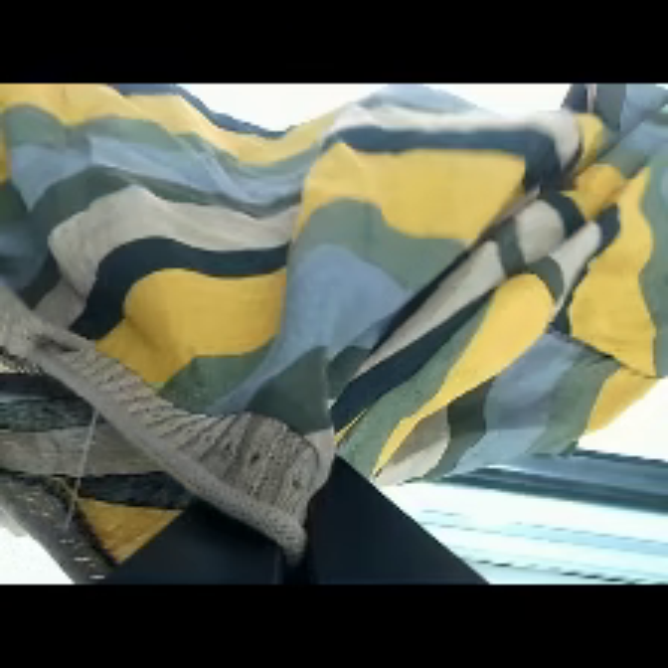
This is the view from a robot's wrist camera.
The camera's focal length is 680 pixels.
### Could you estimate how far point column 571, row 547 is from the camera in cm? Just the number.
34.7

### Quick one: depth of point column 416, row 508 in cm? Just the number.
34.0

### What depth would a depth sensor at the camera report for point column 624, row 514 in cm? Just the number.
34.2

### Estimate depth: point column 666, row 499. (in cm) Just the number.
33.9

### Compute the depth of point column 577, row 514 in camera coordinates. (in cm) Just the number.
34.4

### Does the gap between the lens and point column 588, row 544 exceed 20 cm? (yes/no)
Yes.

